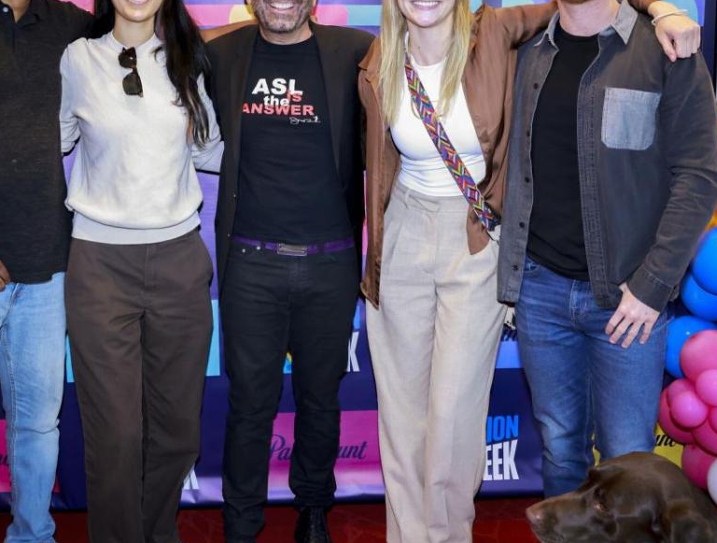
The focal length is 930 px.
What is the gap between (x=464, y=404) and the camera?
2.74 meters

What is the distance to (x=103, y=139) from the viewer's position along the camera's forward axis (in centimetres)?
254

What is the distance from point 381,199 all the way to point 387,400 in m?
0.61

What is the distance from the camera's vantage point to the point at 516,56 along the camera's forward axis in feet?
8.77

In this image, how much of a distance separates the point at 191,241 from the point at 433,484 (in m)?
1.01

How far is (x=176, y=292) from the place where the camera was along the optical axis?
267 cm

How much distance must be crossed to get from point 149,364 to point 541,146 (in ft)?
4.21

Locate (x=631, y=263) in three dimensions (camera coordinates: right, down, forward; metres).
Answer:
(0.70, -0.02, 2.47)

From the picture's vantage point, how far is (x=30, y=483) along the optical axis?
2837 mm

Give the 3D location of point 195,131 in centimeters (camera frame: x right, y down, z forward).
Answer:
(-47, -41, 267)

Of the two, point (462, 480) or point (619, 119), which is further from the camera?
point (462, 480)

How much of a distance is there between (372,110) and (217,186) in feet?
3.40

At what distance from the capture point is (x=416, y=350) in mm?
2759

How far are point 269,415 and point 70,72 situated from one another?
1.21 meters

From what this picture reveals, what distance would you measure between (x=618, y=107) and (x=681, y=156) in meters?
0.20

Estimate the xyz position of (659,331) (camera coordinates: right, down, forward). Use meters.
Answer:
(0.79, 0.16, 2.54)

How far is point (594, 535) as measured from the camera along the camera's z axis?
6.78 ft

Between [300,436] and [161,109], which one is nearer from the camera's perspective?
[161,109]

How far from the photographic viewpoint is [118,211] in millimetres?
2551

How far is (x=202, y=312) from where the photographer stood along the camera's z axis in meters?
2.75

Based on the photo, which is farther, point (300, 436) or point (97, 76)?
point (300, 436)
